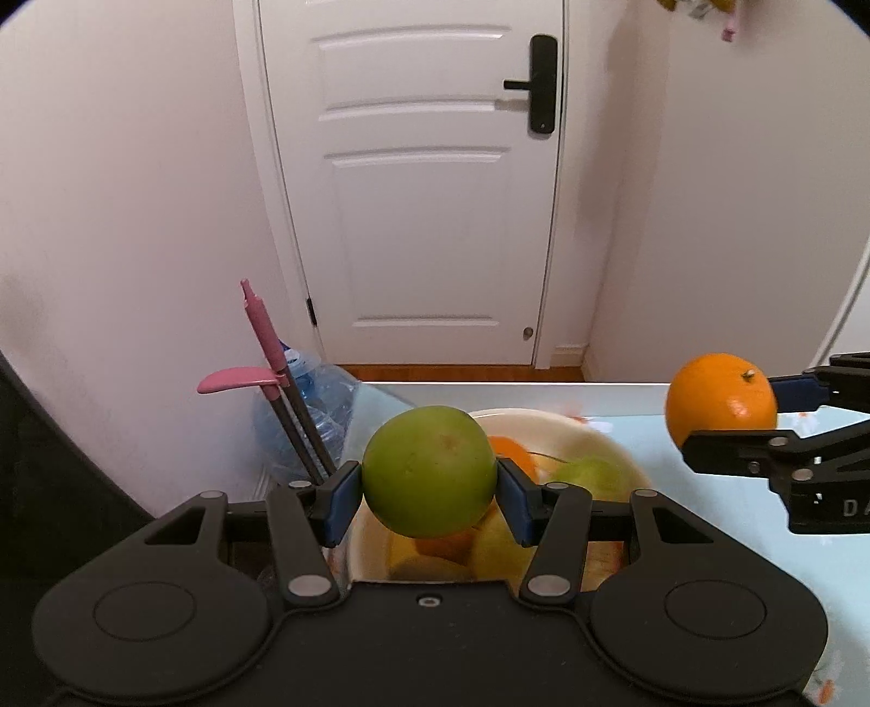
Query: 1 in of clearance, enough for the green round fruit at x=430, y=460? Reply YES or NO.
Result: NO
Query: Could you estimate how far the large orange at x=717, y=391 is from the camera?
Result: about 5.4 in
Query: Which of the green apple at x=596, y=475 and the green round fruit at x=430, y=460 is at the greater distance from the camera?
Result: the green apple
